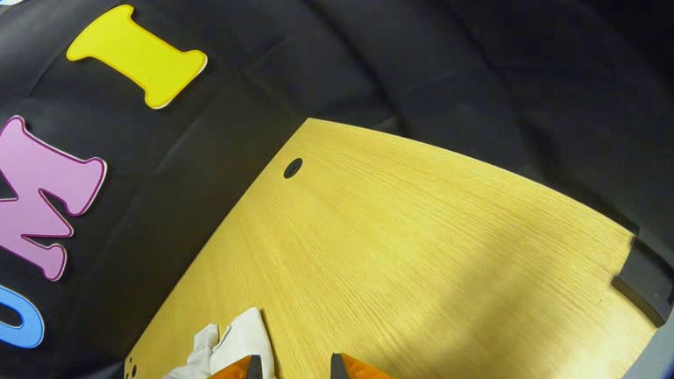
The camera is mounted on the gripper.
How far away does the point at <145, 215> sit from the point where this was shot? 53.0 cm
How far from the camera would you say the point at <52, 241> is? 38.0 cm
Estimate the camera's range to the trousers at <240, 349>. 31.3 cm
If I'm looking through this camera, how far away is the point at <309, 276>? 35.2 cm
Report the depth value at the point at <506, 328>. 17.0 cm
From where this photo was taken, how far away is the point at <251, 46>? 52.6 cm
